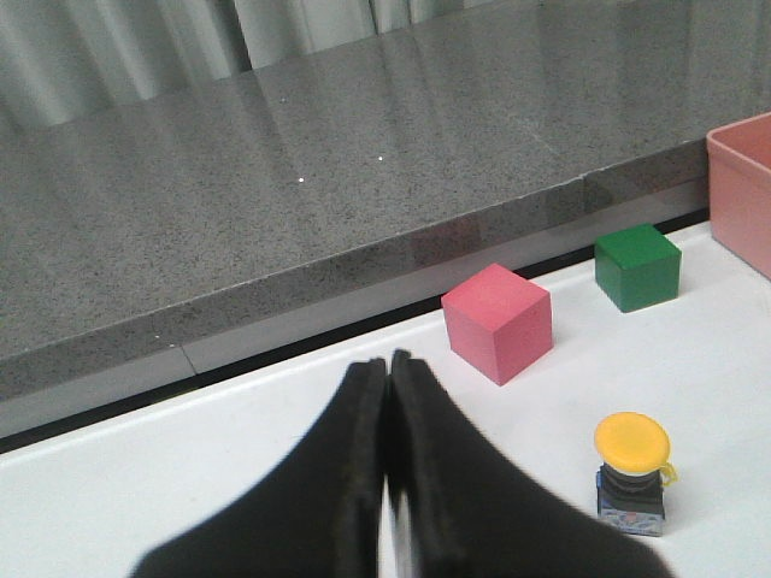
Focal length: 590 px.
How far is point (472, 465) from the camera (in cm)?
7.7
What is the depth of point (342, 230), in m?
0.52
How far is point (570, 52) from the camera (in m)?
0.75
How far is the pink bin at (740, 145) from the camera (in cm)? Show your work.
Actual size ≈ 11.5 cm
Opposite edges: (739, 122), (739, 255)
Apparent size = 255 - 122 = 133 px
Distance from the camera = focal length · actual size / apparent size = 590 · 11.5 / 133 = 51.0 cm
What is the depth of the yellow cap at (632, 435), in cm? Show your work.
Actual size ≈ 3.5 cm
Opposite edges: (632, 412), (632, 473)
Apparent size = 473 - 412 = 61 px
Distance from the camera = focal length · actual size / apparent size = 590 · 3.5 / 61 = 33.9 cm
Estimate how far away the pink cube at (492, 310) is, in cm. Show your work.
Actual size ≈ 8.5 cm
Opposite edges: (468, 278), (532, 363)
Apparent size = √((532 - 468)² + (363 - 278)²) = 106 px
Distance from the camera = focal length · actual size / apparent size = 590 · 8.5 / 106 = 47.3 cm
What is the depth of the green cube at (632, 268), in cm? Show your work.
Actual size ≈ 7.2 cm
Opposite edges: (597, 279), (681, 255)
Apparent size = √((681 - 597)² + (279 - 255)²) = 87 px
Distance from the camera = focal length · actual size / apparent size = 590 · 7.2 / 87 = 48.8 cm
